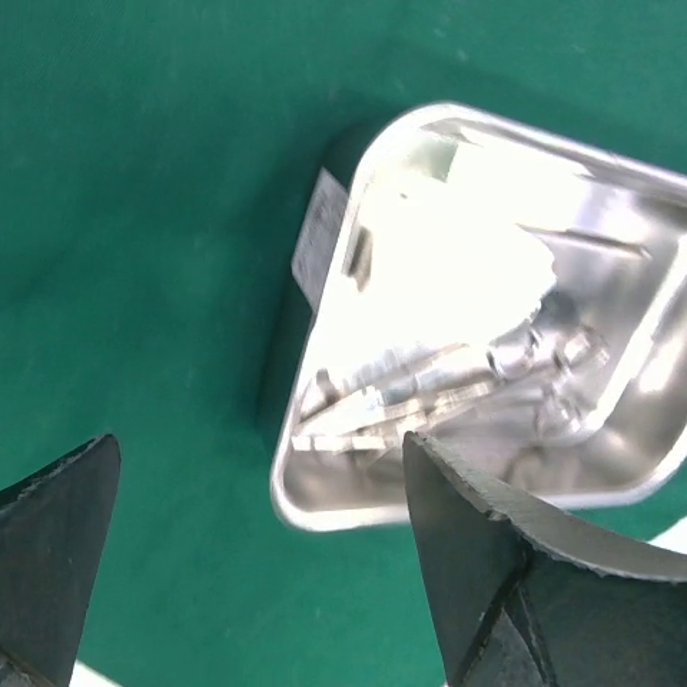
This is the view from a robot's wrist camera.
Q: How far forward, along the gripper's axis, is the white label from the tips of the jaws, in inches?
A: roughly 3.0 inches
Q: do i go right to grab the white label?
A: yes
